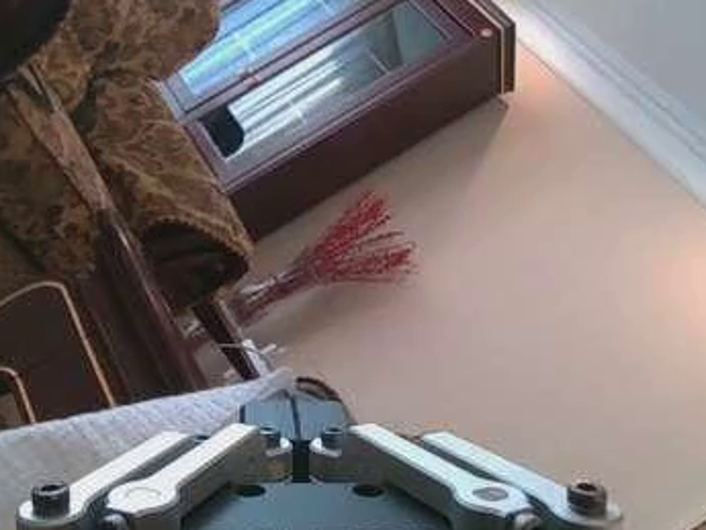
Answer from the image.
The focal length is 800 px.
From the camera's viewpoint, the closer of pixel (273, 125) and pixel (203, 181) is pixel (203, 181).
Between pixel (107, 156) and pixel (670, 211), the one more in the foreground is pixel (107, 156).
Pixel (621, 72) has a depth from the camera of 3.67 meters.
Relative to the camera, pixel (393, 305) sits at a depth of 3.30 meters.
